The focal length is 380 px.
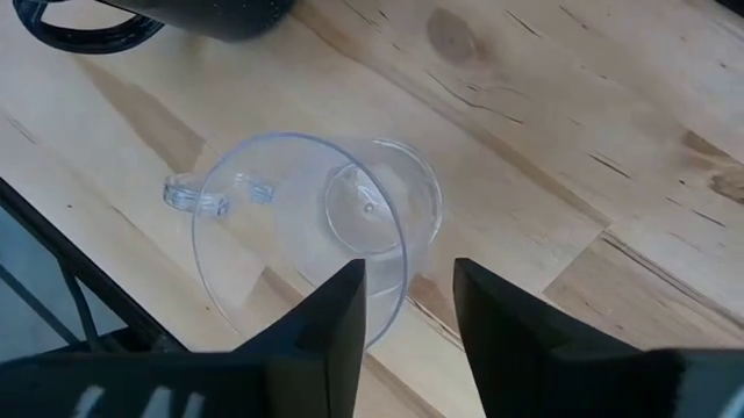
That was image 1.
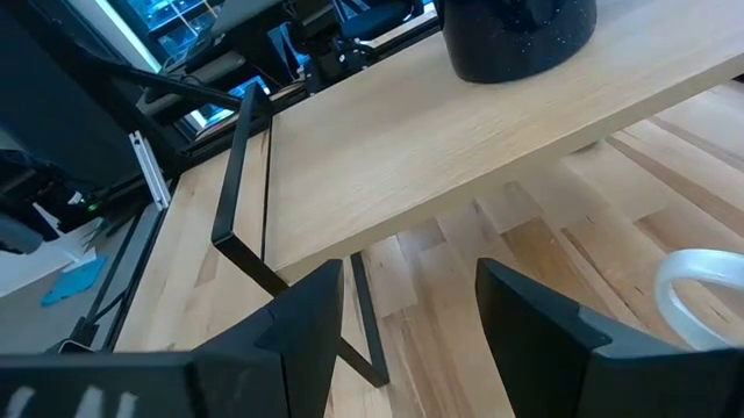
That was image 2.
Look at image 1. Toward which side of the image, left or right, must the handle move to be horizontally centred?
Right.

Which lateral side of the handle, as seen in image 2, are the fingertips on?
Left.

